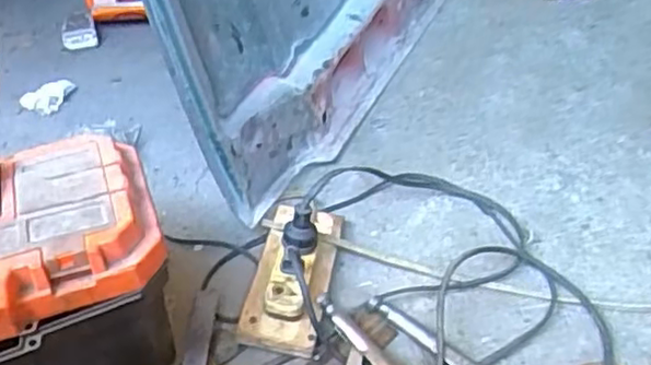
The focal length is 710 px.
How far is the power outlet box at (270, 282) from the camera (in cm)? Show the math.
Endpoints: (320, 210), (285, 354)
Actual span ≈ 16.2 cm
Apparent span = sqrt((320 - 285)^2 + (354 - 210)^2) = 148 px
Depth = focal length * actual span / apparent span = 710 * 16.2 / 148 = 77.7 cm
